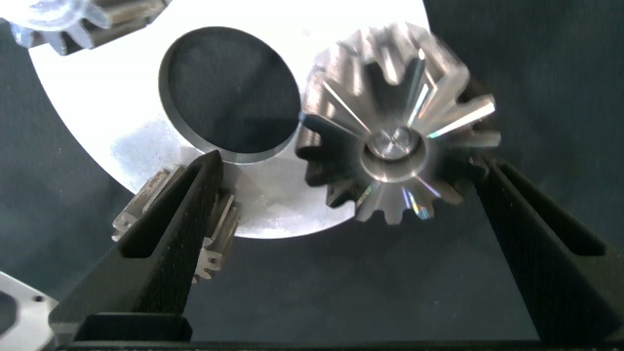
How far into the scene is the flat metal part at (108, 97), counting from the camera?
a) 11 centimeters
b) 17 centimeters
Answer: a
